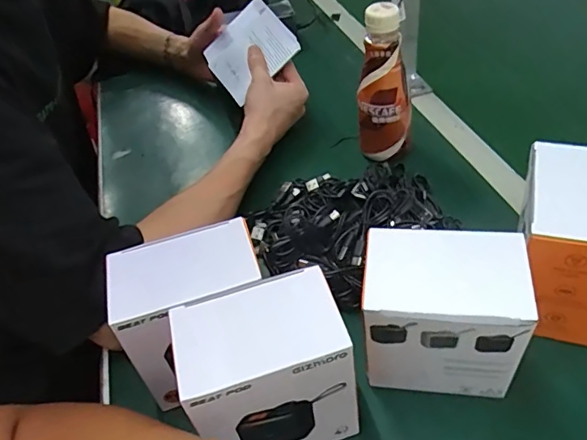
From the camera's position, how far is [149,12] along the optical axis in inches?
32.98

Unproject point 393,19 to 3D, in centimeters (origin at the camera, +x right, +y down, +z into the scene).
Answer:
(9.4, -19.0, 47.4)

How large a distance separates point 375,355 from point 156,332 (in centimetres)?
14.5

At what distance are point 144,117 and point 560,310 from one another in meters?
0.552

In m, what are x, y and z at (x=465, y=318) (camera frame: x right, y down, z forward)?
(0.099, 0.056, 0.290)

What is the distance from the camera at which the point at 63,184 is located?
0.391 metres

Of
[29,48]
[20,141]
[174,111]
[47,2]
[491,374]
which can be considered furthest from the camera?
[47,2]

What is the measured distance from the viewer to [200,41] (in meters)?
0.666

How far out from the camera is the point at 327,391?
310mm

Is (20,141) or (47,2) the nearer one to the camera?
(20,141)

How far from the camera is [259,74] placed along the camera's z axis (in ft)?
1.962

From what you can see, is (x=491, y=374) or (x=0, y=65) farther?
(x=0, y=65)

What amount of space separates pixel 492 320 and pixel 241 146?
0.330m

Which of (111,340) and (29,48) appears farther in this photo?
(29,48)

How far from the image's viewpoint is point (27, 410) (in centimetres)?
32.2

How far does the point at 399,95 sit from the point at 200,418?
365 mm

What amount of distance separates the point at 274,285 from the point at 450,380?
0.468ft

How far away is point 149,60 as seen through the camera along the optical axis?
29.25 inches

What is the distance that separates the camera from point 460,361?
32.7cm

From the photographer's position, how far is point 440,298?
0.298m

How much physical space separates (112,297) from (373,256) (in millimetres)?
167

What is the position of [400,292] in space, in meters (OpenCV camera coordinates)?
(0.065, 0.044, 0.306)

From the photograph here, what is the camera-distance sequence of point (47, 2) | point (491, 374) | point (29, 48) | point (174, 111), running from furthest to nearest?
point (47, 2)
point (174, 111)
point (29, 48)
point (491, 374)
